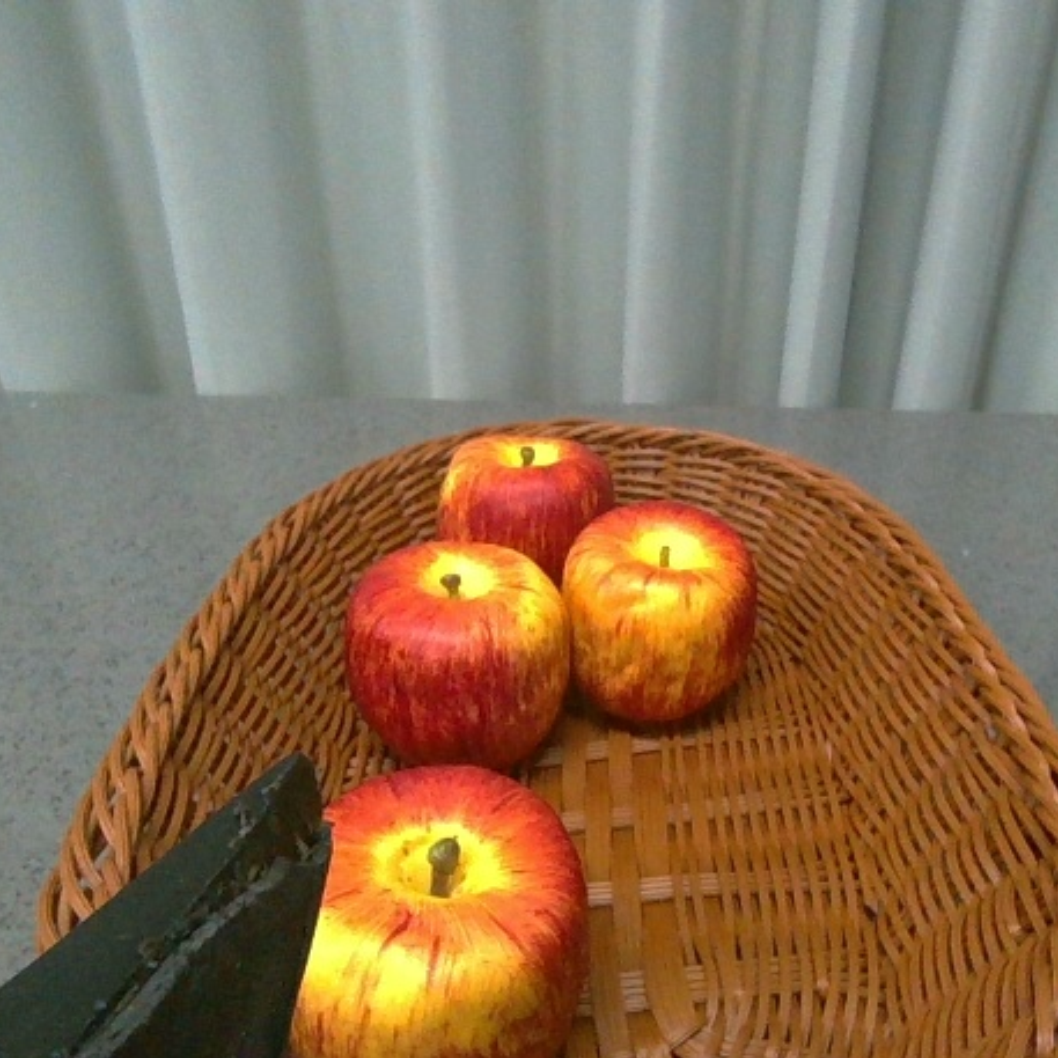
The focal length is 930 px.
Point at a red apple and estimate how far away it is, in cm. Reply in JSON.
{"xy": [658, 577], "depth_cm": 29.2}
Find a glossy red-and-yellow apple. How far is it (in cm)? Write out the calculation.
Position in the image: (457, 623)
Opposite edges: (348, 656), (568, 656)
Size in pixels = 568 - 348 = 220 px
True size ≈ 6.5 cm
Distance from the camera = focal length * true size / size in pixels = 930 * 6.5 / 220 = 27.5 cm
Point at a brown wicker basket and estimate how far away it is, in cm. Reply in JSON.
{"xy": [843, 915], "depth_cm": 25.2}
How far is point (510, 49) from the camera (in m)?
0.558
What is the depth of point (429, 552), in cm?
29.3
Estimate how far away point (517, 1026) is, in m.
0.174
